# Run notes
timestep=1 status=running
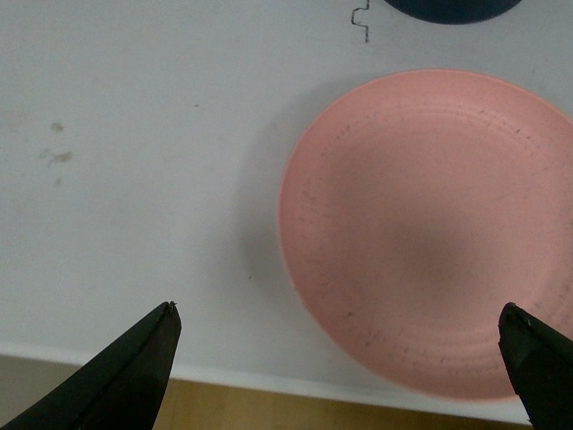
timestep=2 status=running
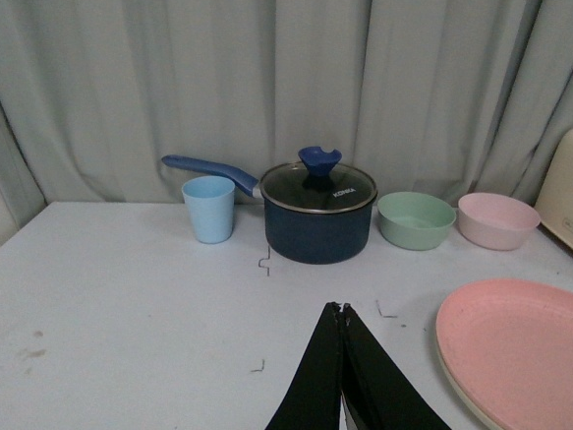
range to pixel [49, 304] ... 19.1 inches
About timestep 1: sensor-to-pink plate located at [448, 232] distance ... 10.5 inches
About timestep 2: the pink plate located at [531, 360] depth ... 15.5 inches
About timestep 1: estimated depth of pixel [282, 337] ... 9.9 inches
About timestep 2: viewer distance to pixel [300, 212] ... 19.9 inches
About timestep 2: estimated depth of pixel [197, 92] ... 22.7 inches
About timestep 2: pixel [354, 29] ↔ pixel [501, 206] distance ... 15.0 inches
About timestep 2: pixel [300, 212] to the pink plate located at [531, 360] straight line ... 11.9 inches
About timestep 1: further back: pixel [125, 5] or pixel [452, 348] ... Pixel [125, 5]
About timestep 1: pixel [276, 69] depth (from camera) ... 13.2 inches
